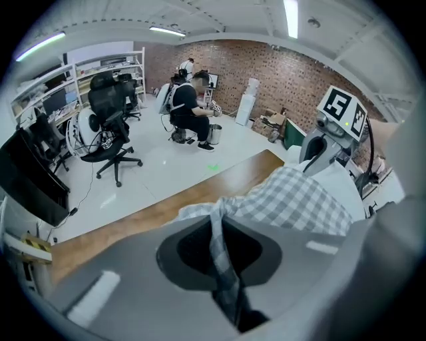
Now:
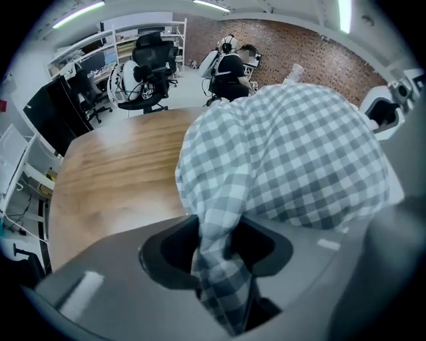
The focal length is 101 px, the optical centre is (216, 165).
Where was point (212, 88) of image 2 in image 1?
[172, 121]
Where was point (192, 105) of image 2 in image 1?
[156, 143]
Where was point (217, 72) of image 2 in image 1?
[173, 106]
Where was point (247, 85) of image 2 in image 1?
[204, 114]
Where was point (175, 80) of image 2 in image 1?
[138, 113]
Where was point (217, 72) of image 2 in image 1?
[172, 107]
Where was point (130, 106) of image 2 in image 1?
[93, 158]
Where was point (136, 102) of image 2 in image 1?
[98, 154]
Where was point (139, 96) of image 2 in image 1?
[99, 147]
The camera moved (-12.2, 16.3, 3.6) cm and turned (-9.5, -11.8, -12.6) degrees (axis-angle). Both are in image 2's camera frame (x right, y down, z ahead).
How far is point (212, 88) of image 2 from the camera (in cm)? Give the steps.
Match in image 1: (172, 121)
Lens distortion: too large to triangulate
Depth by eye ≈ 119.9 cm
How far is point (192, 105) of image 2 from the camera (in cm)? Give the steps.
Match in image 1: (156, 143)
Lens distortion: too large to triangulate
Depth by eye ≈ 149.4 cm
